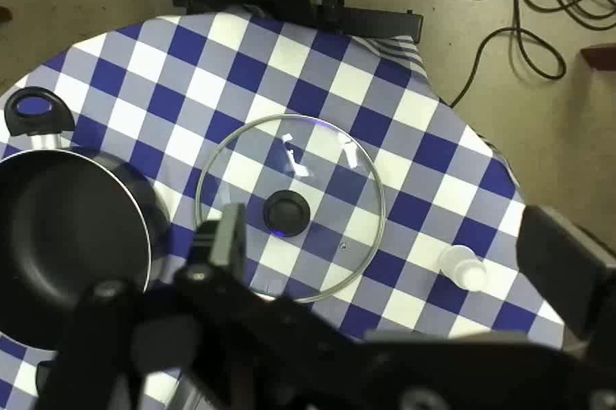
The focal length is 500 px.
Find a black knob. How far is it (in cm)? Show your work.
Position in the image: (285, 212)
Endpoints: (262, 213), (310, 213)
Size in pixels = 310 − 262 = 48 px
True size ≈ 5.6 cm
Depth = focal length × true size / size in pixels = 500 × 5.6 / 48 = 58.3 cm
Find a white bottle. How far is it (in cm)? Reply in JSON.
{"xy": [463, 267], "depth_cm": 54.4}
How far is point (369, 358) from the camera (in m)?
0.084
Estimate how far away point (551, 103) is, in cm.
126.6
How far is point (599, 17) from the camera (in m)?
1.236
